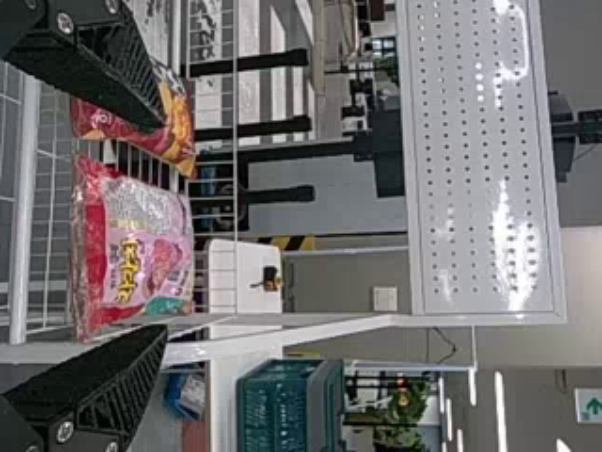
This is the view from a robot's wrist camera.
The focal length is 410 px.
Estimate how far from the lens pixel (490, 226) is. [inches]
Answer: Roughly 20 in from the viewpoint.
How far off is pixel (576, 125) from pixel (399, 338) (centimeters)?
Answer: They're about 122 cm apart.
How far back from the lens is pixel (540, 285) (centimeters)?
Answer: 48 cm from the camera.
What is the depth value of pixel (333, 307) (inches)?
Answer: Maybe 83 in.
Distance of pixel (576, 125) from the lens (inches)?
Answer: Its depth is about 47 in.
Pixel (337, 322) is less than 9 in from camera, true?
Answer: No.
